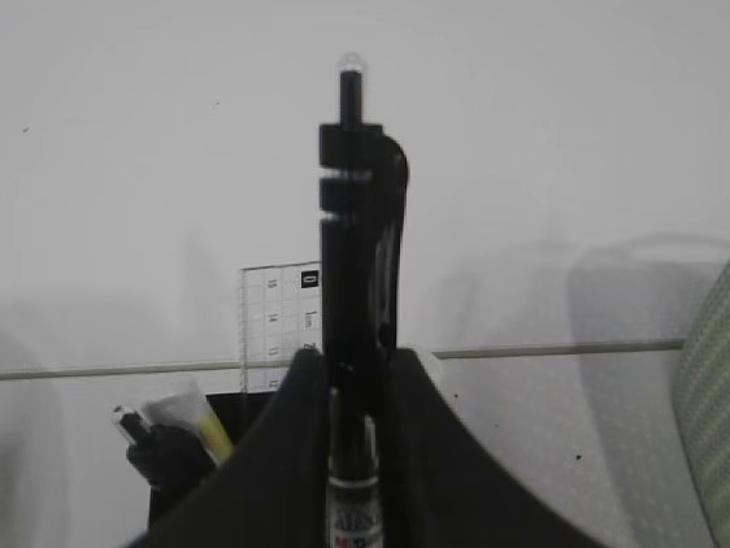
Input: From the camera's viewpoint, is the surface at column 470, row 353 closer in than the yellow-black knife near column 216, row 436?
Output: No
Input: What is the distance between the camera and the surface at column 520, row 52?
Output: 475 mm
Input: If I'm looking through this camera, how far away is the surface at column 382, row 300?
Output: 114 mm
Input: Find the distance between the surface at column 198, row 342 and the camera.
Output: 310 mm
